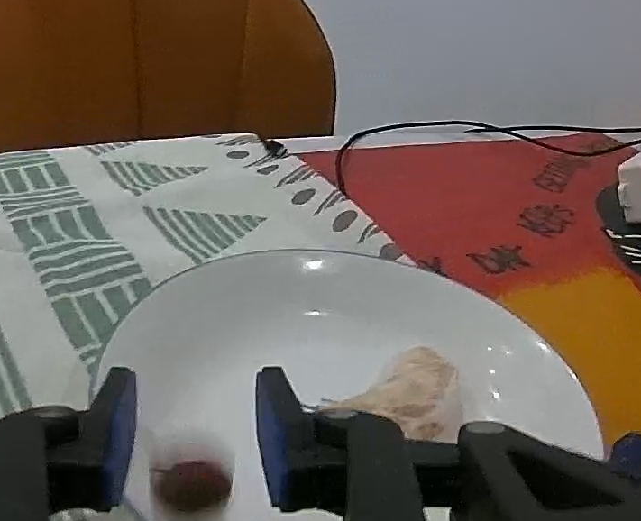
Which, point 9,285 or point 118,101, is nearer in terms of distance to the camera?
point 9,285

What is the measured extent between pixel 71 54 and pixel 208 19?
0.183 meters

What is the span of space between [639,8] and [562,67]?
156 millimetres

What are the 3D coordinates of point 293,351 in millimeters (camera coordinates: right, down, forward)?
(-12, 42, 313)

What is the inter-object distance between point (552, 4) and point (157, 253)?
73.3 cm

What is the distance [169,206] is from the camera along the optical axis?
0.425 meters

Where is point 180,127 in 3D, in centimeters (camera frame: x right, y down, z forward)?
(-16.8, -16.2, 79.2)

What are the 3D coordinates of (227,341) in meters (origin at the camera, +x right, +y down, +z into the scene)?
(-0.041, 0.036, 0.299)

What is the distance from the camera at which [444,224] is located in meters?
0.489

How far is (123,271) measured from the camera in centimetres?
35.4

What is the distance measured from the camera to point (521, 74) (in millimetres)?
939

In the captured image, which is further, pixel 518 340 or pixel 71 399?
pixel 518 340

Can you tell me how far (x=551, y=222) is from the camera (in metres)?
0.526

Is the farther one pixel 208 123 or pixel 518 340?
pixel 208 123

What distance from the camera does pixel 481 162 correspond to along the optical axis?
61.1 centimetres

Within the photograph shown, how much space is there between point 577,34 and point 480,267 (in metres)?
0.557

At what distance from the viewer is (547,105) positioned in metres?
0.913

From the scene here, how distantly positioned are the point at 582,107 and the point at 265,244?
634mm

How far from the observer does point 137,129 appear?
29.95 inches

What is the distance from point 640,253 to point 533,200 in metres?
0.105

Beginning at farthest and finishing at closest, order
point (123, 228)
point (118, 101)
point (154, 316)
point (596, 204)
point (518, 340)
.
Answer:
point (118, 101)
point (596, 204)
point (123, 228)
point (518, 340)
point (154, 316)

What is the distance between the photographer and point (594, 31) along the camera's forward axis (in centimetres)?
81.2

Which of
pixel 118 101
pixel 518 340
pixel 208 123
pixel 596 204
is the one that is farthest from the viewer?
pixel 208 123
